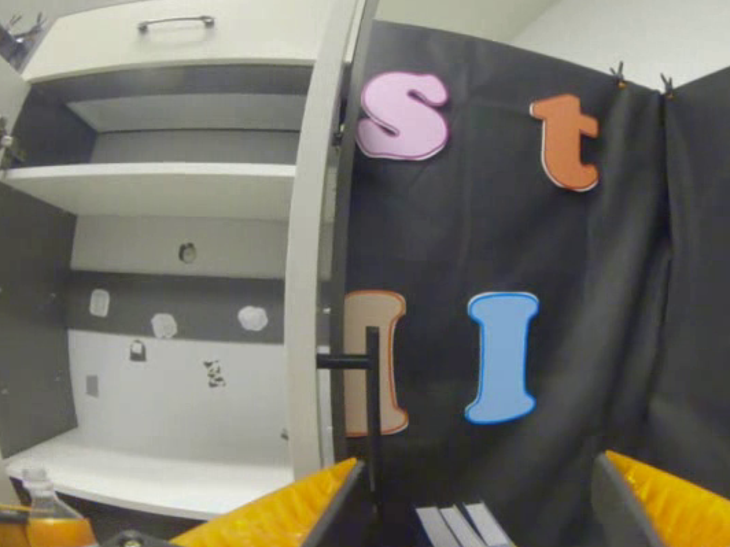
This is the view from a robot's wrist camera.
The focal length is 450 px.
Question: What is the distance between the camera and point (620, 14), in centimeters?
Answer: Roughly 105.1 cm from the viewpoint.

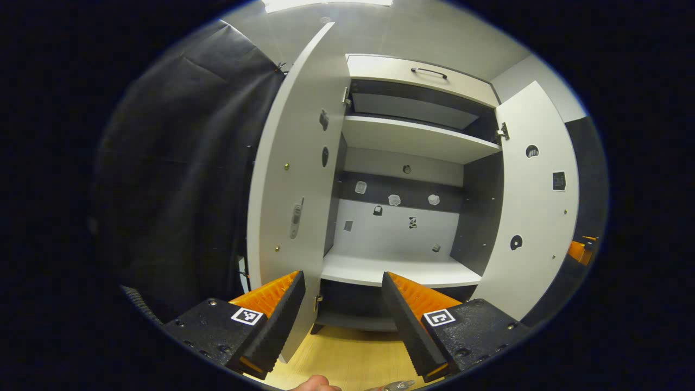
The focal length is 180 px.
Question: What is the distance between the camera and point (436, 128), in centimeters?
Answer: Roughly 37.8 cm from the viewpoint.

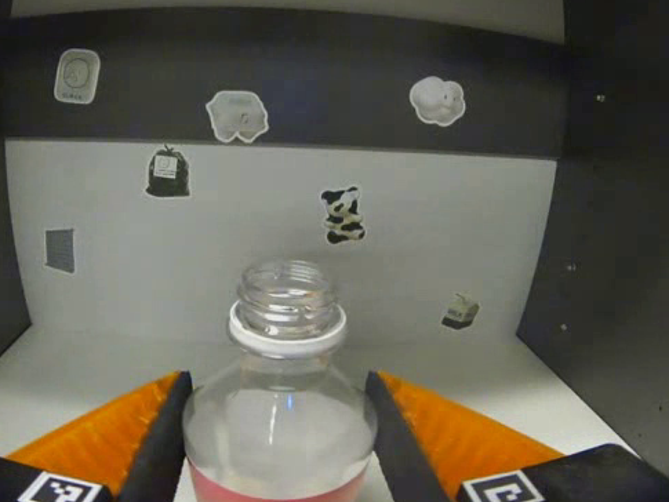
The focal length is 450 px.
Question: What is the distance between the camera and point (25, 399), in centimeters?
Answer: Roughly 25.2 cm from the viewpoint.

